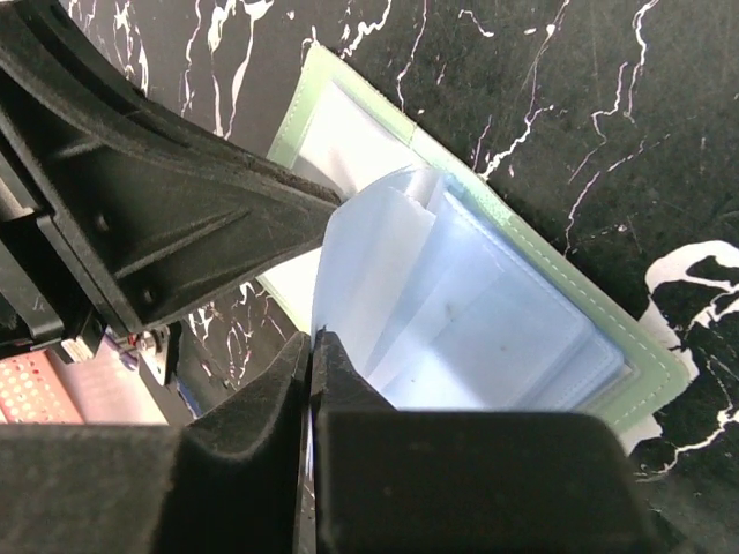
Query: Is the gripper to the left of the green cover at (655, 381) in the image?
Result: Yes.
